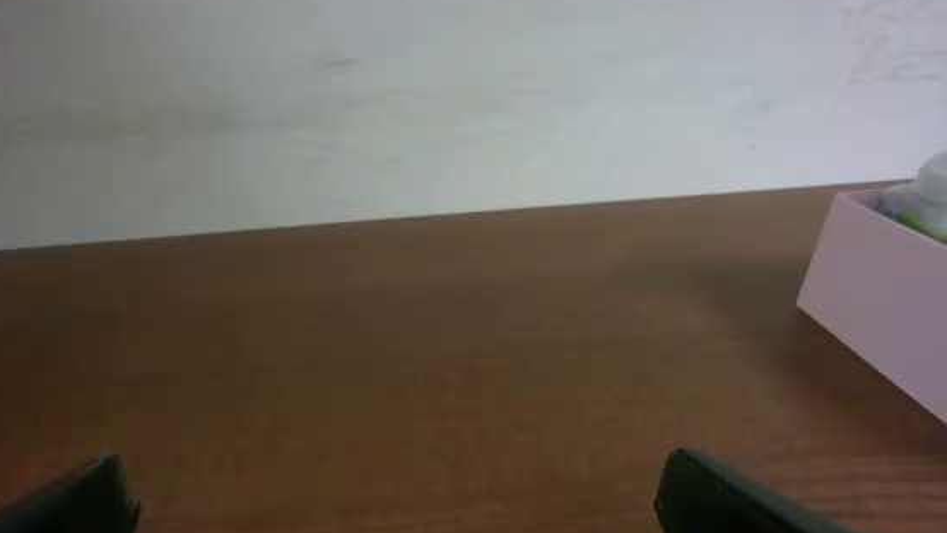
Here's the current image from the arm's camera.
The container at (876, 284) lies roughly forty-one centimetres from the fingertips.
